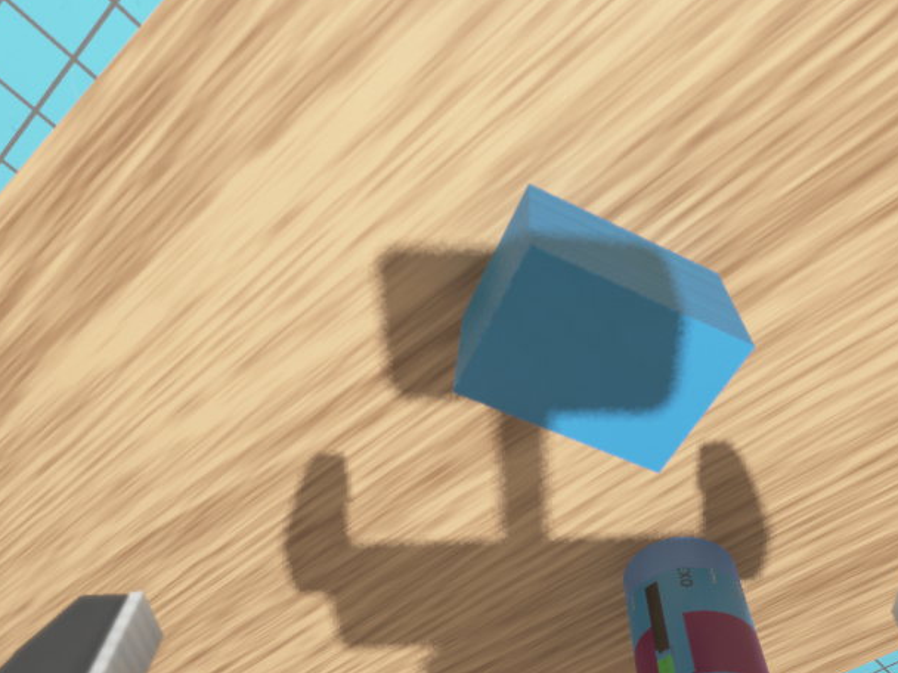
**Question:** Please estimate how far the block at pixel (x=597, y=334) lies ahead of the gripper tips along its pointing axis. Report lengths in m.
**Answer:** Around 0.084 m forward.

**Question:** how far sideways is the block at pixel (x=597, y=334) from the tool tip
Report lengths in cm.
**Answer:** My estimate is 1.9 cm to the right.

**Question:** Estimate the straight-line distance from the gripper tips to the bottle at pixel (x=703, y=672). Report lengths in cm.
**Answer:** About 14.5 cm from the bottle at pixel (x=703, y=672).

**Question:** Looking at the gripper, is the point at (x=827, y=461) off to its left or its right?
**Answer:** Right, judging by the image.

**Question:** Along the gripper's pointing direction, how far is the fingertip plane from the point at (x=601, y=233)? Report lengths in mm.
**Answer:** Around 114 mm forward.

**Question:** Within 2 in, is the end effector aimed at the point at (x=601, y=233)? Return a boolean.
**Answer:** True

